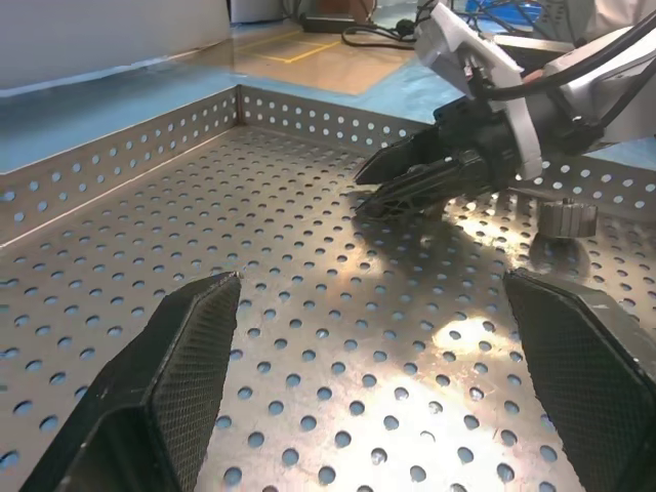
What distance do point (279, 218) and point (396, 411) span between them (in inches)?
6.12

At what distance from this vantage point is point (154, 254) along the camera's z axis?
0.792ft

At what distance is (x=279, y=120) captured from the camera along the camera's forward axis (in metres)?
0.401

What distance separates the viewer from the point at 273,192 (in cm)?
30.9

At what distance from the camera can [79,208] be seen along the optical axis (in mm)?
275

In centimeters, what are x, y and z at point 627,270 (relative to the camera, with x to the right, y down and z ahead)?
(19.0, 1.4, 25.4)

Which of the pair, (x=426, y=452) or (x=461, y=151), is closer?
(x=426, y=452)

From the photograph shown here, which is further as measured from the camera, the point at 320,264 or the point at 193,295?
the point at 320,264

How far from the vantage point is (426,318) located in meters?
0.211

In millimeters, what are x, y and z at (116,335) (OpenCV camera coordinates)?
(-104, 43, 195)

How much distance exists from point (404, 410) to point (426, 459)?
0.069 ft

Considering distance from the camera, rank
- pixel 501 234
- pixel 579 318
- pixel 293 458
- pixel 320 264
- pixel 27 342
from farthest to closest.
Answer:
pixel 501 234
pixel 320 264
pixel 27 342
pixel 293 458
pixel 579 318

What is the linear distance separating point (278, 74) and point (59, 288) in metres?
0.467

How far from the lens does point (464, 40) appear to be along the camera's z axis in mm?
227

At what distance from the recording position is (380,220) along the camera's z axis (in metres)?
0.284

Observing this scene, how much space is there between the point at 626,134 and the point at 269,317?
0.784 feet

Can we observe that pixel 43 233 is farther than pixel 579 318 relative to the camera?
Yes

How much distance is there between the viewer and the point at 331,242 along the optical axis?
0.855ft

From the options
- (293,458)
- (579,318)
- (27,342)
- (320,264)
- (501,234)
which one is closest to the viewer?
(579,318)

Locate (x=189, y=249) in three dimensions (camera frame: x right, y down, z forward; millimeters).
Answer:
(-87, 1, 247)

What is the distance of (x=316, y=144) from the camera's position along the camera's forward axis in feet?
1.276

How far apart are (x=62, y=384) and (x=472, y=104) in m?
0.262

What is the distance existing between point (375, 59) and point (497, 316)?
608 mm
